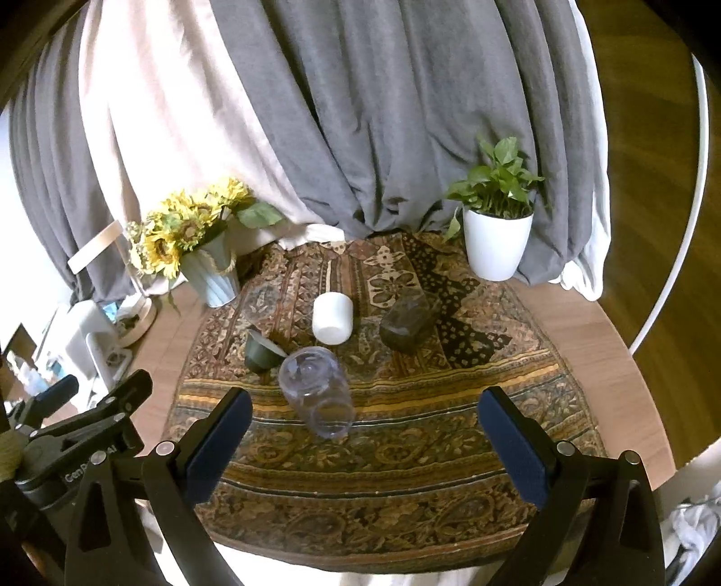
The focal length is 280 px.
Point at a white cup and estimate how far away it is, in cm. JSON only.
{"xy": [331, 308], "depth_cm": 43.6}
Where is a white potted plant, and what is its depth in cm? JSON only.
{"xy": [494, 194], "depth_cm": 43.4}
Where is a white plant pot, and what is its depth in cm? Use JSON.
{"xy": [494, 240], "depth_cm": 44.9}
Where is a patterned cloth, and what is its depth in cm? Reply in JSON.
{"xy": [411, 493], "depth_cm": 26.4}
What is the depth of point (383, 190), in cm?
56.7
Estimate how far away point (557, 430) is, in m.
0.277
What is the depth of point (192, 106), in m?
0.378
